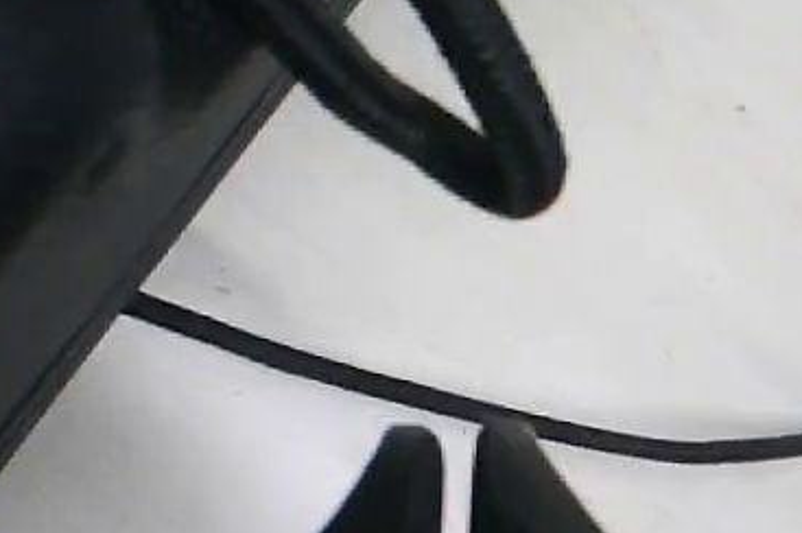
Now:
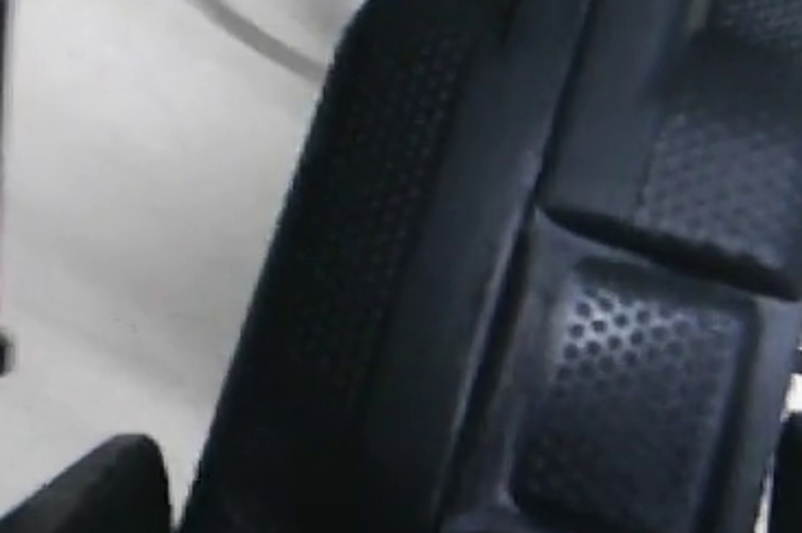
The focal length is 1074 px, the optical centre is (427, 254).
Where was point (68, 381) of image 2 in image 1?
out of view
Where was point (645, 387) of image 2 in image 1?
out of view
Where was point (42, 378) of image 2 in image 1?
out of view
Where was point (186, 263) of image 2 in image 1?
out of view
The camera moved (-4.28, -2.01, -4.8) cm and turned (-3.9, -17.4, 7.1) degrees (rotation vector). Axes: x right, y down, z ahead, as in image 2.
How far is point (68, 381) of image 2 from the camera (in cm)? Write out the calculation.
Same point in image 1: out of view, so can't triangulate
Depth ≈ 31.6 cm
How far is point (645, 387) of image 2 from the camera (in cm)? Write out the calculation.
Same point in image 1: out of view, so can't triangulate
Depth ≈ 9.7 cm
